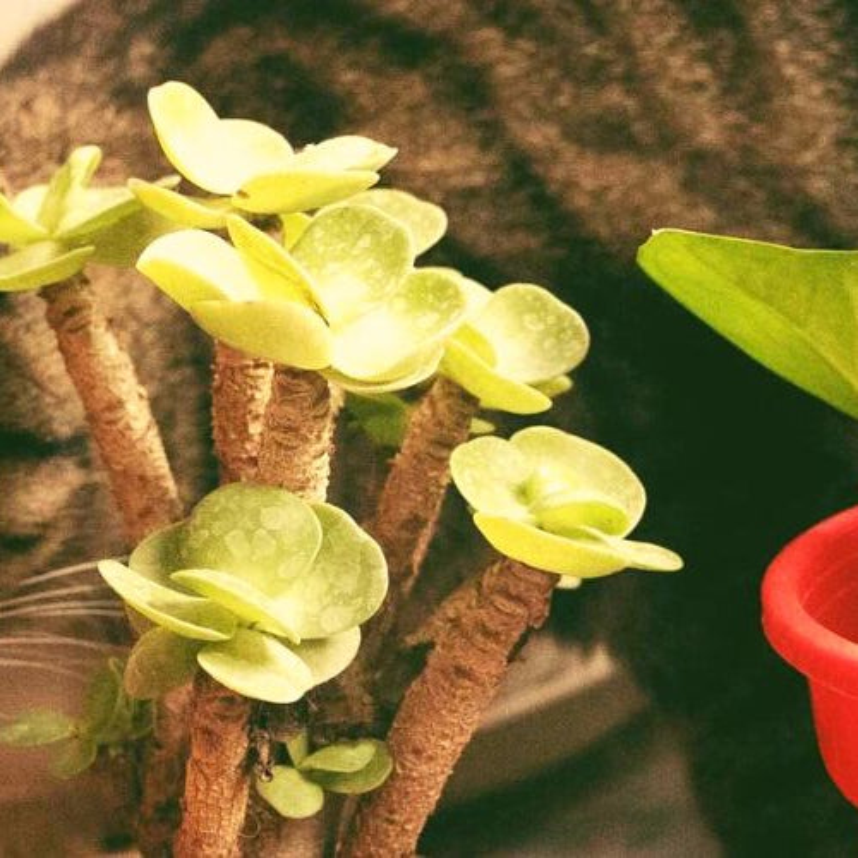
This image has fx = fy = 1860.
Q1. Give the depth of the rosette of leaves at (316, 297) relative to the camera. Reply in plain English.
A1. The depth of the rosette of leaves at (316, 297) is 0.329 metres.

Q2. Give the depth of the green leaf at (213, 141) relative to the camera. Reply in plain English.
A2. The depth of the green leaf at (213, 141) is 0.367 metres.

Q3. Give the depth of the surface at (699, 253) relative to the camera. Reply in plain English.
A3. The depth of the surface at (699, 253) is 0.399 metres.

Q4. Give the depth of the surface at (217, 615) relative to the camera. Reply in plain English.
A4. The depth of the surface at (217, 615) is 0.334 metres.

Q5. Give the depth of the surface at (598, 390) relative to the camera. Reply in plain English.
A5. The depth of the surface at (598, 390) is 0.506 metres.

